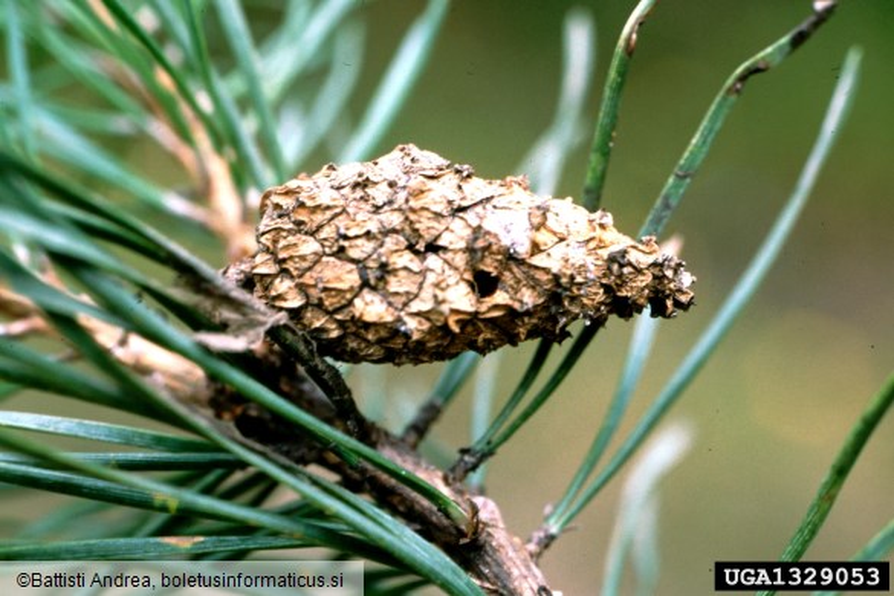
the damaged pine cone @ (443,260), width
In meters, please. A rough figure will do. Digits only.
0.02

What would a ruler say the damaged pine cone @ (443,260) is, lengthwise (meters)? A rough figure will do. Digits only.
0.04

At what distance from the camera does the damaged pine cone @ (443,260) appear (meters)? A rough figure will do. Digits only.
0.13

